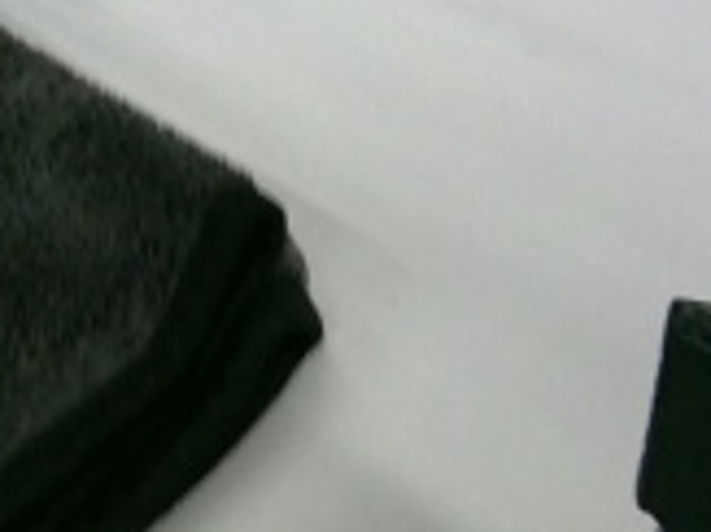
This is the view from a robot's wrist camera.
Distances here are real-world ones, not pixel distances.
straight-line distance the spot at column 630, row 50 to the spot at column 294, row 324: 10.2 cm
the spot at column 630, row 50 camera depth: 21.5 cm
sensor-to-spot at column 547, row 28 distance: 21.9 cm
direct distance the spot at column 595, row 433–the spot at column 298, row 346: 4.9 cm
the spot at column 582, row 194 camera distance: 19.1 cm
estimated depth of the spot at column 595, row 433: 16.2 cm
camera range to the spot at column 294, row 324: 16.0 cm
